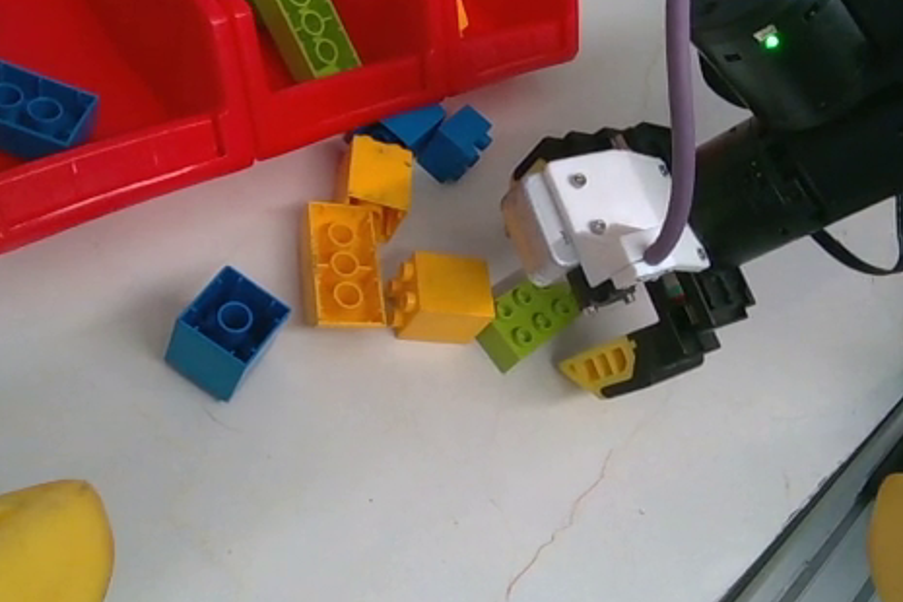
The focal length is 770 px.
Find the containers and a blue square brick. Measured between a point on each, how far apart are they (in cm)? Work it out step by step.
Containers: at (66, 187), depth ≈ 28.6 cm
Blue square brick: at (226, 333), depth ≈ 29.1 cm
Gap in the image plane ≈ 8.1 cm
Depth gap = 29.1 − 28.6 = 0.5 cm
Total distance = √(gap in the image plane² + depth gap²) = √(8.1² + 0.5²) = 8.1 cm
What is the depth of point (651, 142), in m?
0.34
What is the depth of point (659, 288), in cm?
33.3
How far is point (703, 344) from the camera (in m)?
0.34
